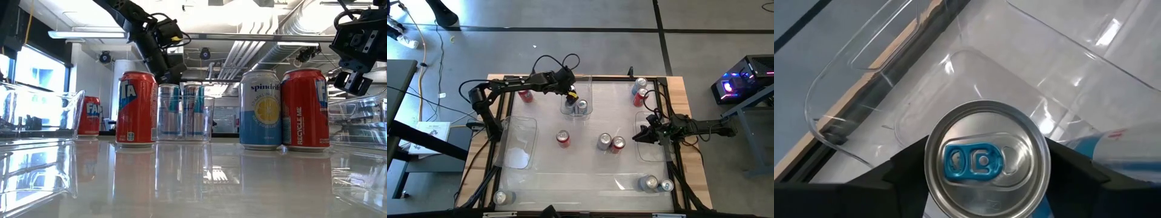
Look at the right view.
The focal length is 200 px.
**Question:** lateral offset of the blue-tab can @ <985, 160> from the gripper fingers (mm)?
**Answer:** 4 millimeters to the left

